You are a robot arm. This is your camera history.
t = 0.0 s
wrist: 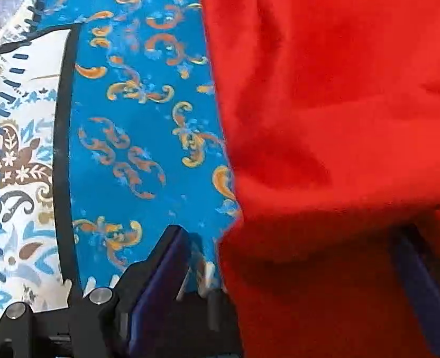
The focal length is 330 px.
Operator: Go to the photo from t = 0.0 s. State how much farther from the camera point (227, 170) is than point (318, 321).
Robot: 3.3 centimetres
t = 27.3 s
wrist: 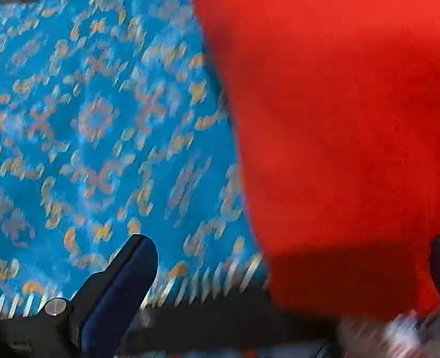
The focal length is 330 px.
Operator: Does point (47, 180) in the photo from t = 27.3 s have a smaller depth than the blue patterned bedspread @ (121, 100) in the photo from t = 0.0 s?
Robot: nope
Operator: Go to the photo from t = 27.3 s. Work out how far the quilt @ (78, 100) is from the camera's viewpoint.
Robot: 21.7 centimetres
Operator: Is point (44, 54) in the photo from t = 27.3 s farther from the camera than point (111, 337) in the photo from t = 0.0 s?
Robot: yep
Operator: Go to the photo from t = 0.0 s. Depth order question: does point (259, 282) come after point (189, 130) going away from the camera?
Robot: nope
